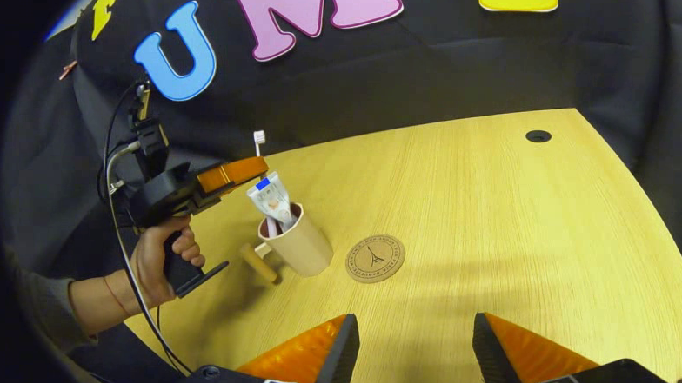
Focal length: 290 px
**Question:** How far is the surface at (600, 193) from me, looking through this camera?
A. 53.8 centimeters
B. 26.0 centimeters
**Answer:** B.

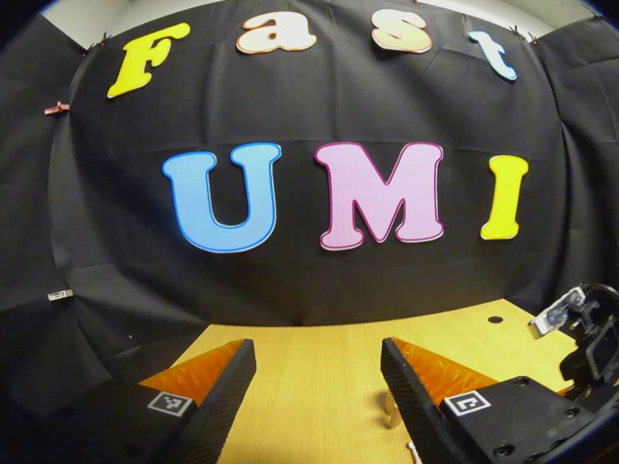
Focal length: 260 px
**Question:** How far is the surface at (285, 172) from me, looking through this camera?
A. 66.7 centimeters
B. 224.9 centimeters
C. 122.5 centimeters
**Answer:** A.

